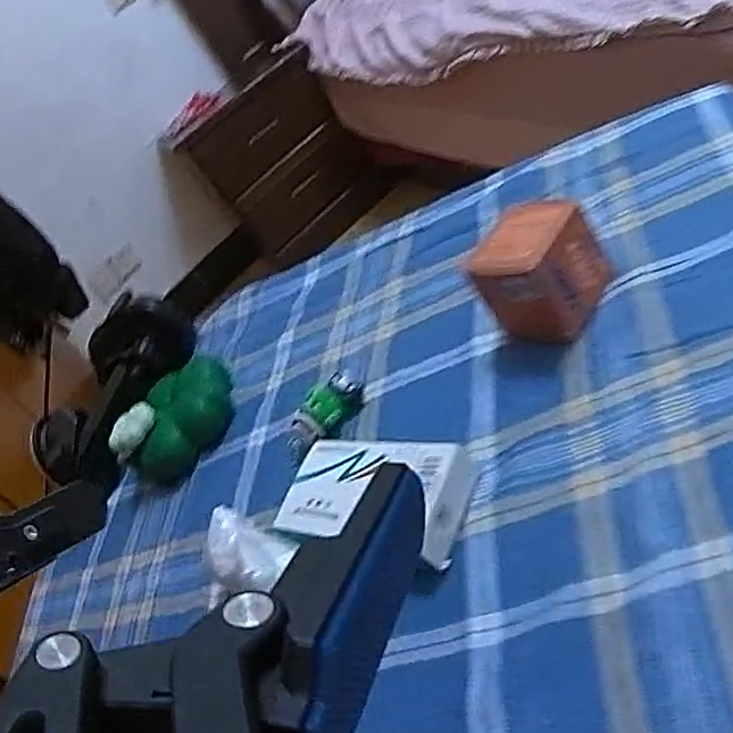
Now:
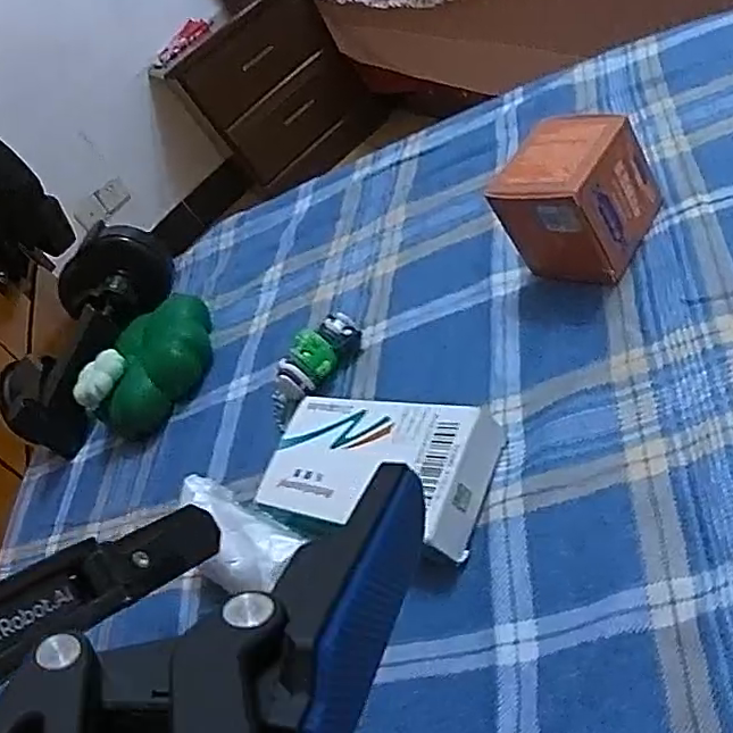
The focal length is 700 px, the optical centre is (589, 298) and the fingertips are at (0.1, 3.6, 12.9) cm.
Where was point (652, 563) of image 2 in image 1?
[592, 563]
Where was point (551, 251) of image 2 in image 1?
[519, 317]
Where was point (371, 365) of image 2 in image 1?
[372, 415]
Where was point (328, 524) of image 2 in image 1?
[329, 537]
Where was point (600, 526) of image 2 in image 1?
[553, 536]
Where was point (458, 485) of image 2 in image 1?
[441, 506]
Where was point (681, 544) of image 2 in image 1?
[615, 548]
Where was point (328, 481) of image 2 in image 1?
[335, 507]
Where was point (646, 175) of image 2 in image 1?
[598, 250]
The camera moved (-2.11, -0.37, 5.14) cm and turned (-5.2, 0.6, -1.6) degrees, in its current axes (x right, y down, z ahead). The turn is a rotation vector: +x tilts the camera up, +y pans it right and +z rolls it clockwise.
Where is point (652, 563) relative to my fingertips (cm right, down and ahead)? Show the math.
Same point in image 1: (592, 563)
Lens distortion: small
Corrected for the turn = (592, 563) rotated by (5.2, -0.6, 1.6) degrees = (578, 492)
Parallax in x = 578 − 652 = -74 px
Pixels from centre = 578 − 589 = -11 px
Depth = (focal length × move right − pixels from centre × move ahead) ÷ parallax = (700 × (-2.11) − (-11) × 5.14) ÷ (-74) = (-1477 − (-56.54)) ÷ (-74) = -1420.46 ÷ (-74) = 19.2 cm
Right of the camera ≈ 1.8 cm
Down from the camera ≈ 7.7 cm
From the fingertips = (right, down, depth) − fingertips = (1.8, 7.7, 19.2) − (0.1, 3.6, 12.9) = (1.7, 4.1, 6.3) cm
Between the fingers? no
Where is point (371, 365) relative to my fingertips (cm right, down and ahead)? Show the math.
Same point in image 1: (372, 415)
Lens distortion: too large to triangulate
Depth by eye ≈ 28.8 cm
Right of the camera ≈ -9.3 cm
Down from the camera ≈ 2.8 cm
From the fingertips = (right, down, depth) − fingertips = (-9.3, 2.8, 28.8) − (0.1, 3.6, 12.9) = (-9.4, -0.8, 15.9) cm
Between the fingers? no
